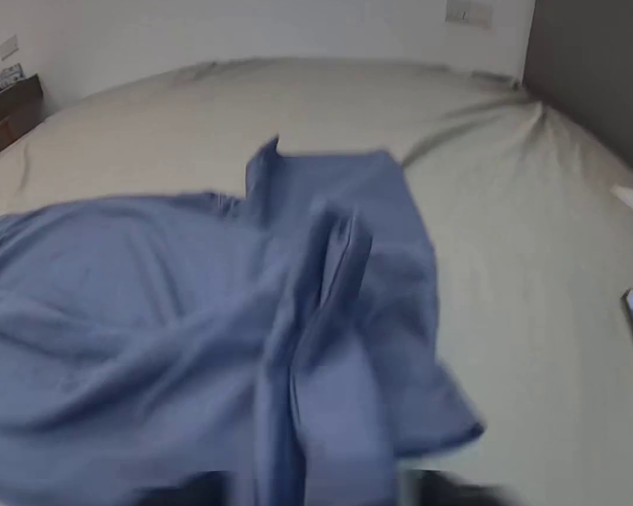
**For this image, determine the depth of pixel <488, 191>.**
14.5 in

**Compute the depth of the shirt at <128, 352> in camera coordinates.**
8.9 in

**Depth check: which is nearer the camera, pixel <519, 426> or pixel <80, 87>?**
Pixel <519, 426>

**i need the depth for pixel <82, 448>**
6.8 in

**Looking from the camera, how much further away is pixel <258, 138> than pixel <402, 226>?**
6.6 in

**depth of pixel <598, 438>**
5.6 in

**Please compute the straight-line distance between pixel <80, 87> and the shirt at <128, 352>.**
70.3 in

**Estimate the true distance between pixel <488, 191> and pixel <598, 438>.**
11.7 in

